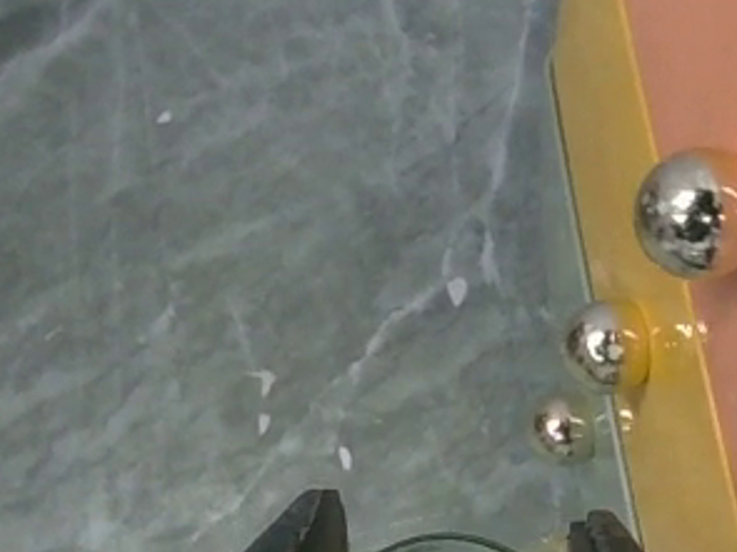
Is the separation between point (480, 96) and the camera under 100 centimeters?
yes

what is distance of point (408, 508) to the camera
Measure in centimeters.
about 37.6 centimeters

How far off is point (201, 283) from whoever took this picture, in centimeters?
about 41.4 centimeters

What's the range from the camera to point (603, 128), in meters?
about 0.269 meters

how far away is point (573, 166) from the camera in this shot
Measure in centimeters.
about 30.9 centimeters

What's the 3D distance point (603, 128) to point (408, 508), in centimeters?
about 16.5 centimeters

